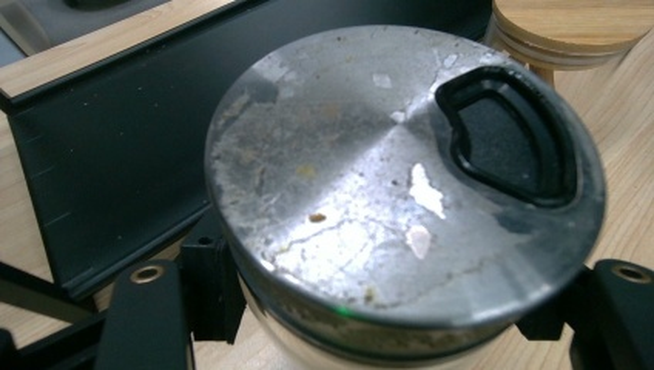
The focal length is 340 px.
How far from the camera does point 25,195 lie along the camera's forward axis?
8.11 inches

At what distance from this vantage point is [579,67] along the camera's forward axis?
0.462ft

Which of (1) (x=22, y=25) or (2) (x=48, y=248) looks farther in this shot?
(1) (x=22, y=25)

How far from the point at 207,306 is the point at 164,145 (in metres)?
0.16

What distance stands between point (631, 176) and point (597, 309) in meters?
0.16

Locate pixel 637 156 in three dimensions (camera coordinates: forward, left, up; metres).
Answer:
(0.185, -0.172, 0.016)

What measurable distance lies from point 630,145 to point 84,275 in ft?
0.99

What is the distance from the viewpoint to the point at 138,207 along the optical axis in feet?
0.61

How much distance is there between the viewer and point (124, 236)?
0.18m

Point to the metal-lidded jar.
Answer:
(370, 176)

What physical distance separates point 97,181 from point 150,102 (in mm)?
69

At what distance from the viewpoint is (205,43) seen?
0.28 m

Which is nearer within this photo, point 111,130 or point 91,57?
point 111,130

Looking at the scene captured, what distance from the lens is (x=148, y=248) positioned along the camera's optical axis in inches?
6.67

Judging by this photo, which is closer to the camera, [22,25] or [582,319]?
[582,319]

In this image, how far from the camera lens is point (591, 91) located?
0.508 ft

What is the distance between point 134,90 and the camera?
0.25 metres

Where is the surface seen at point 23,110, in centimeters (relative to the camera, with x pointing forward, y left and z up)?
(23.9, 21.8, 5.4)
